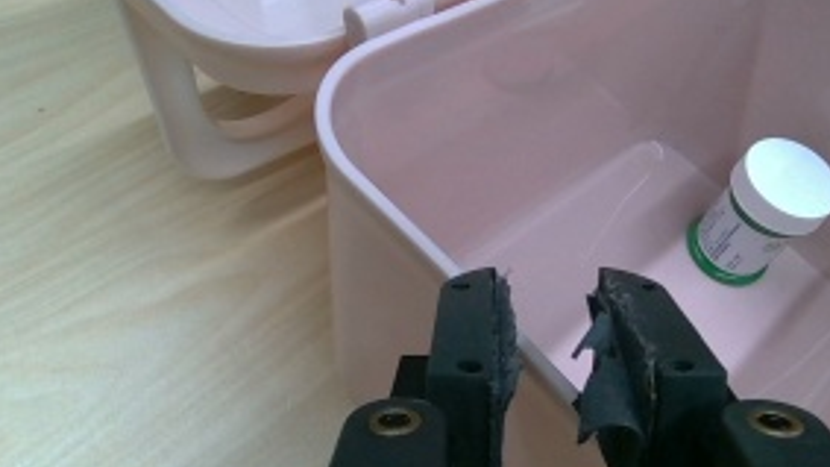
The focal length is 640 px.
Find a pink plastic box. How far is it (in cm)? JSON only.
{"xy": [541, 124], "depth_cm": 22.4}
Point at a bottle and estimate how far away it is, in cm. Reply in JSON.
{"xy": [778, 201], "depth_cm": 24.1}
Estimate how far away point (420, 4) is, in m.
0.141
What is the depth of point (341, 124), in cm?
13.5
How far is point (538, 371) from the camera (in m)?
0.090
